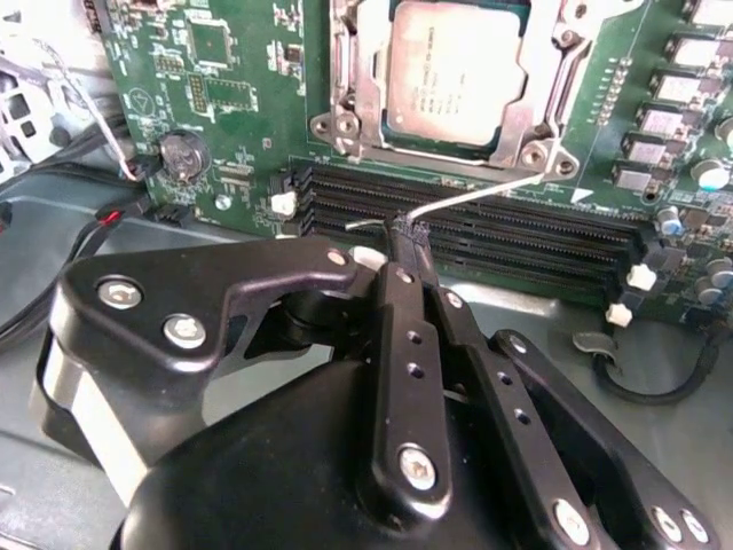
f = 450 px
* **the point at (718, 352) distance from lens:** 6.6 inches
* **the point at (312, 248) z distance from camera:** 4.5 inches
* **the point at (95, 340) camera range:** 2.7 inches
